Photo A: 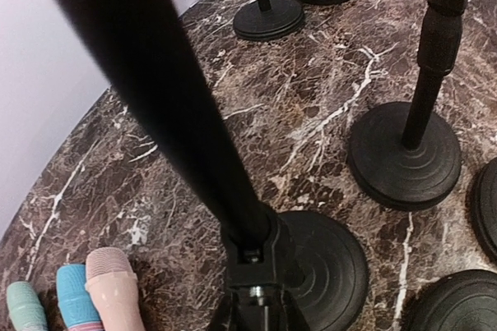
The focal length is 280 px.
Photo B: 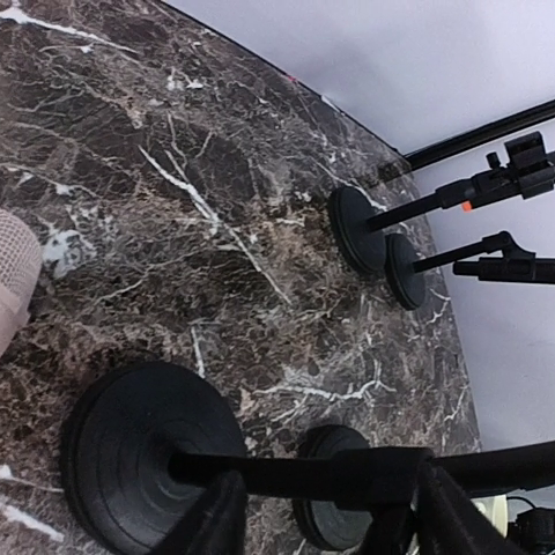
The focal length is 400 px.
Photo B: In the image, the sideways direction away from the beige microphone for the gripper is right.
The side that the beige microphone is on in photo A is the left.
